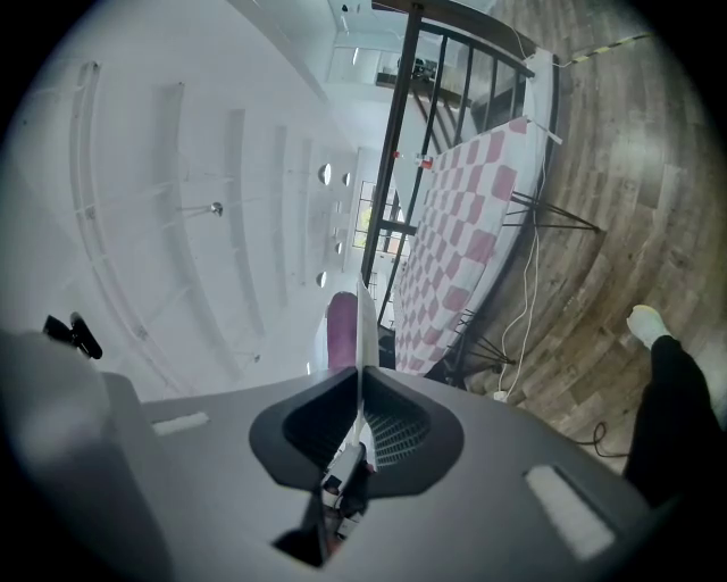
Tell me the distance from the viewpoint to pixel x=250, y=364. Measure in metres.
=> Approximately 3.679 m.
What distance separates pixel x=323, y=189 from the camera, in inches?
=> Approximately 213.0 in.
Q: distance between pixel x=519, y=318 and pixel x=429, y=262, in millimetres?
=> Approximately 815 mm.
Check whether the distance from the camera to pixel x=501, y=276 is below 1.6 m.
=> Yes.
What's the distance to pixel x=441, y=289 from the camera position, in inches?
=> Approximately 23.5 in.
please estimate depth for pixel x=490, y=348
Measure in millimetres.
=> Approximately 984 mm.
